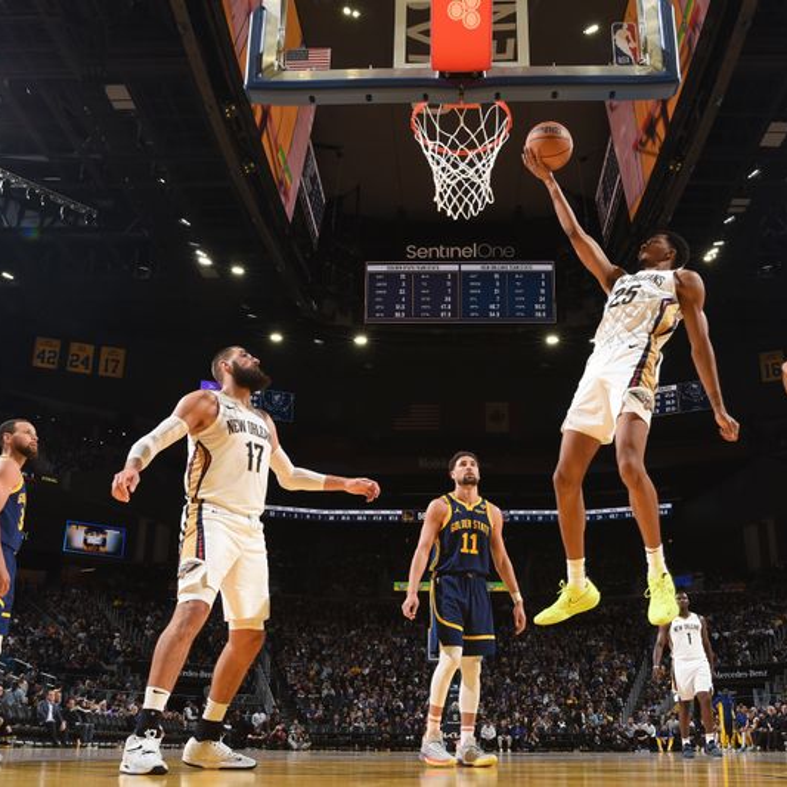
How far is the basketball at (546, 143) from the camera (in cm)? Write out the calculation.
Edges: (552, 121), (552, 171)
Actual size ≈ 29.2 cm
Apparent size = 171 - 121 = 50 px
Focal length ≈ 890 px
Distance = focal length * actual size / apparent size = 890 * 29.2 / 50 = 519.8 cm
